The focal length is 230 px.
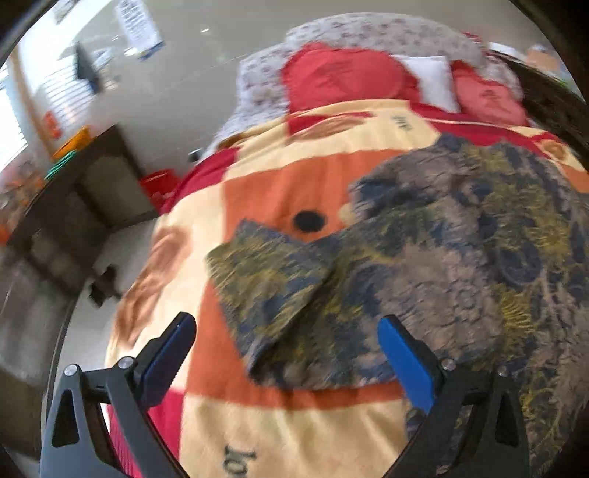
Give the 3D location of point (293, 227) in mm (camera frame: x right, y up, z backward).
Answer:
(8, 22, -212)

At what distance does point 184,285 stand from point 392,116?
1.246ft

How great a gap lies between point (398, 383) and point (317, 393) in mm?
58

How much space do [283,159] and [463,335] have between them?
269mm

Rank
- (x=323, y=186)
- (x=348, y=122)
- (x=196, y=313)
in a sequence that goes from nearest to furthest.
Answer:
(x=196, y=313)
(x=323, y=186)
(x=348, y=122)

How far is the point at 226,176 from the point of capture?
11.32 inches

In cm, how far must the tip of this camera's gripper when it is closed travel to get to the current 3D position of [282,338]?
3.3

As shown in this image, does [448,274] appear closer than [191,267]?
Yes

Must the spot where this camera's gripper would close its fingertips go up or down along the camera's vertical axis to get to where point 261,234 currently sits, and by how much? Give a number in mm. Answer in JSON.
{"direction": "up", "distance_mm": 49}

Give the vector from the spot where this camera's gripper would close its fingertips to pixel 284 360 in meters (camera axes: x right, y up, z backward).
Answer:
(-0.001, -0.041, -0.012)

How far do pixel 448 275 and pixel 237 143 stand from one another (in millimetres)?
379

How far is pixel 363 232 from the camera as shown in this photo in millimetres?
178

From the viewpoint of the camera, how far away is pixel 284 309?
151 millimetres

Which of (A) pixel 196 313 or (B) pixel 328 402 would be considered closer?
(B) pixel 328 402

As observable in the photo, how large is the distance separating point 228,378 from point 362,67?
2.411 ft

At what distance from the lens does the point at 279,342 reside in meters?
0.149

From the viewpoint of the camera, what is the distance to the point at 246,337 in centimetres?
14.5

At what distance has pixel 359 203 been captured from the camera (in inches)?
7.44

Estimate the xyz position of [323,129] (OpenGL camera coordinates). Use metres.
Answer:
(0.057, 0.184, -0.304)

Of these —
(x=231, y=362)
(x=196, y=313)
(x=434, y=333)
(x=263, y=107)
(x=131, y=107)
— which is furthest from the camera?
(x=131, y=107)

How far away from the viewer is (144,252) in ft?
4.281

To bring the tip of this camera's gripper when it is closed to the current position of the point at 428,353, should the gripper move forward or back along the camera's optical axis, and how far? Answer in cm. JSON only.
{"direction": "back", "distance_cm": 6.1}

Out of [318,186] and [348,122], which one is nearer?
[318,186]

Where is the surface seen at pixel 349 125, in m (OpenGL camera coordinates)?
(0.092, 0.183, -0.283)

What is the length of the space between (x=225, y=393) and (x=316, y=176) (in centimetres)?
22.6

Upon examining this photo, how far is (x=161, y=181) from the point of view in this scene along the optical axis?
4.207 ft

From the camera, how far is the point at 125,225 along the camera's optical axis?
1587 millimetres
